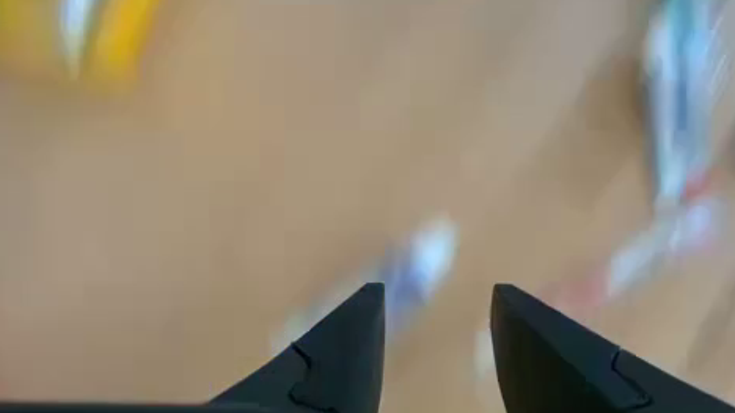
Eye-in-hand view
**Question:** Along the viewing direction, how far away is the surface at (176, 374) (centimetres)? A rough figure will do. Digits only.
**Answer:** 24

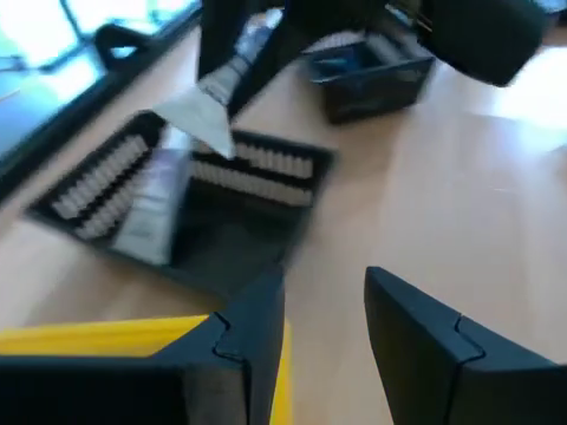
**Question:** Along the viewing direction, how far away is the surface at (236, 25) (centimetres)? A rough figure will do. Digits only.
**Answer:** 16

